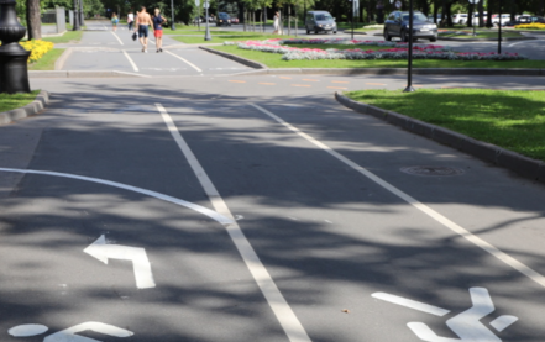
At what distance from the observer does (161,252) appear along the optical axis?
6693 mm

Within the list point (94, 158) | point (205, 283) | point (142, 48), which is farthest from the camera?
point (142, 48)

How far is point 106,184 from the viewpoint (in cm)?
932

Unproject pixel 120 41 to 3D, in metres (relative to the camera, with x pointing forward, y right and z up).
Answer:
(56.44, -9.69, 8.30)

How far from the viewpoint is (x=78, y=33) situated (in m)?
68.7

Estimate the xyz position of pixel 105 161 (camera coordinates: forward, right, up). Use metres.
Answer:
(10.82, -2.05, 0.12)

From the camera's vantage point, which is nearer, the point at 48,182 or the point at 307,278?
the point at 307,278

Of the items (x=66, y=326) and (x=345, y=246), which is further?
(x=345, y=246)

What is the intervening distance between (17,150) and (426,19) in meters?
38.8

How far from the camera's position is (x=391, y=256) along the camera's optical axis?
6543 mm

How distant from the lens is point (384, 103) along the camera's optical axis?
16.4 metres

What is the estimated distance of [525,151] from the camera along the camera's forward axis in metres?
10.4

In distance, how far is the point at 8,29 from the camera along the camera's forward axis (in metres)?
17.8

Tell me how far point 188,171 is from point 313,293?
15.3ft

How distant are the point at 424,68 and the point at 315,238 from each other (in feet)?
65.4

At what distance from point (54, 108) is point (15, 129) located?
3.17 m

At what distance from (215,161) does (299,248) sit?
4.18 meters

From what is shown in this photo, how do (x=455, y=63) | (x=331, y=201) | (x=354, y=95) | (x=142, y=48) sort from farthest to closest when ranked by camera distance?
(x=142, y=48)
(x=455, y=63)
(x=354, y=95)
(x=331, y=201)

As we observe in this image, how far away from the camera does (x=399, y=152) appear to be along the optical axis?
11577mm

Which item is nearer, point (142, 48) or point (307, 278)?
point (307, 278)

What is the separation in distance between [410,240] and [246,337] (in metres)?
2.50

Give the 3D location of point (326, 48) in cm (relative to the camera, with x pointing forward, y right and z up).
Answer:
(3417, 217, 484)

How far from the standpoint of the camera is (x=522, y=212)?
316 inches
